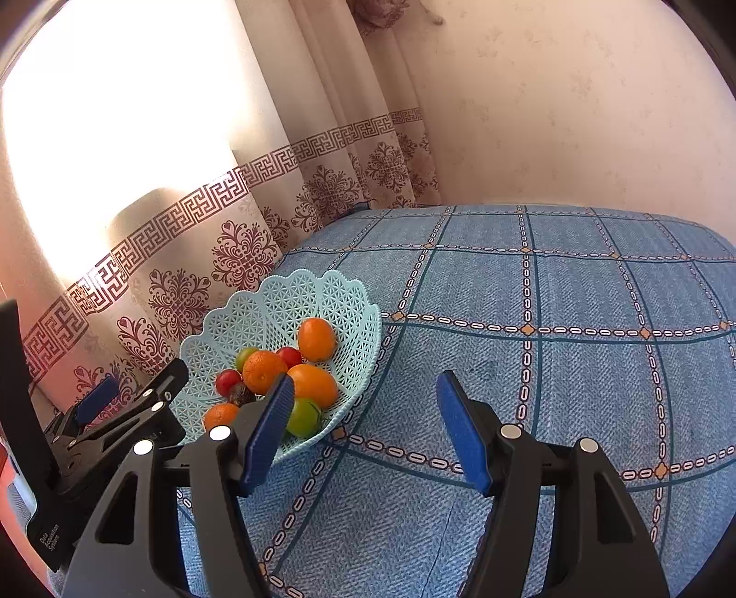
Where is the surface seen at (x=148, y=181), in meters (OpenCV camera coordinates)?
(-0.333, -0.186, 0.310)

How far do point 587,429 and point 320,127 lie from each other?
25.17 inches

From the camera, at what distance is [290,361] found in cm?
24.9

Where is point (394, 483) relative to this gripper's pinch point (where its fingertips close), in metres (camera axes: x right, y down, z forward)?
(0.019, 0.083, 0.032)

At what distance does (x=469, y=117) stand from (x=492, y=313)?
0.905m

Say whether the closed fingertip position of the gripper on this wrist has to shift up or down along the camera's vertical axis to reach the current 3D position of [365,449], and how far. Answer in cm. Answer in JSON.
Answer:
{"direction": "down", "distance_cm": 6.9}

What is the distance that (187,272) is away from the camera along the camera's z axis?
1.324ft

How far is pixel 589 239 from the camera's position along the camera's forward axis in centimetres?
28.5

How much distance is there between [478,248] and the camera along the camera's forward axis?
1.092ft

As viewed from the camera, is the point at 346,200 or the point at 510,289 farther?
the point at 346,200

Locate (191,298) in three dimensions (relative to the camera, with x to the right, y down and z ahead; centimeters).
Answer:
(-29.5, -0.8, 41.6)

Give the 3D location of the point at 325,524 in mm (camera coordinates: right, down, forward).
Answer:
(-26, 147, 145)

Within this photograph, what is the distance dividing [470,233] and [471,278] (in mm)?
108

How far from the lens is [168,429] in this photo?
0.100 metres

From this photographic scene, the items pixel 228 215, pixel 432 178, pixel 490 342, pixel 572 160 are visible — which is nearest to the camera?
pixel 490 342

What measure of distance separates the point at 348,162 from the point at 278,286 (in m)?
0.401

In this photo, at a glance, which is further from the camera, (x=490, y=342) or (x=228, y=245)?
(x=228, y=245)

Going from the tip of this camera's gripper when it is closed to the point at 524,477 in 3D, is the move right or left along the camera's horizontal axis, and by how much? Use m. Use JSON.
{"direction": "right", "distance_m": 0.037}

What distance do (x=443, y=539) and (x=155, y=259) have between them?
485mm

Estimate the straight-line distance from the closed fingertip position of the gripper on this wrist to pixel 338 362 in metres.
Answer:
0.131

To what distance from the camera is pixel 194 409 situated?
0.221 m

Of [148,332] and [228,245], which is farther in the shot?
[228,245]

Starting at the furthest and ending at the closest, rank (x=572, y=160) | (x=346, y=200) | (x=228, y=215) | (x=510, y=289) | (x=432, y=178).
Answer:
(x=432, y=178) → (x=572, y=160) → (x=346, y=200) → (x=228, y=215) → (x=510, y=289)

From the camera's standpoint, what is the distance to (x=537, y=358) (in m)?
0.199

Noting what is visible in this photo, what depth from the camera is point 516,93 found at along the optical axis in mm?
656

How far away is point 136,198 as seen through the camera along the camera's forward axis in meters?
0.304

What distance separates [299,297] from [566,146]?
3.307ft
